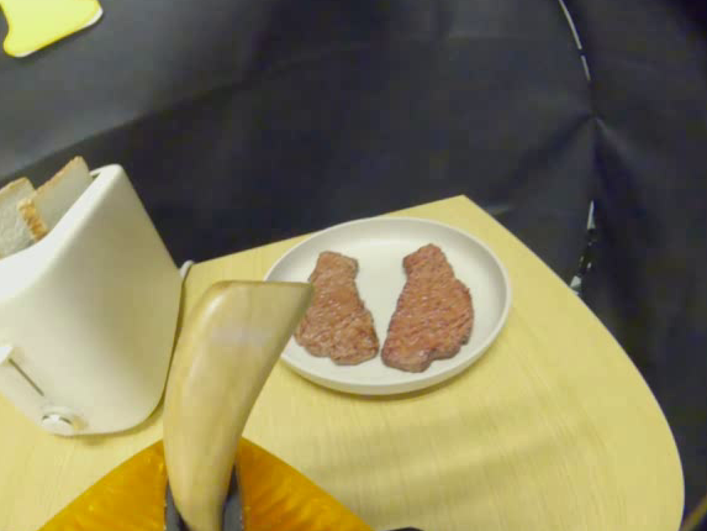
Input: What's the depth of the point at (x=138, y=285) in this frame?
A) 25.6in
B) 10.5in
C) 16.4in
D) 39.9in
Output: B) 10.5in
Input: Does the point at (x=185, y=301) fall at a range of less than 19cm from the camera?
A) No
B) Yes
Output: A) No
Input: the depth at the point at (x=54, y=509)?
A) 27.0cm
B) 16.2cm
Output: B) 16.2cm
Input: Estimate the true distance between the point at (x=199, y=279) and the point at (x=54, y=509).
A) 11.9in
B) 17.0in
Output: A) 11.9in
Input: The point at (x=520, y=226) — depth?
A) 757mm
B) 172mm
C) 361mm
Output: A) 757mm
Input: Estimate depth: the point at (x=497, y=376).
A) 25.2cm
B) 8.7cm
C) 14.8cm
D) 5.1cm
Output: A) 25.2cm
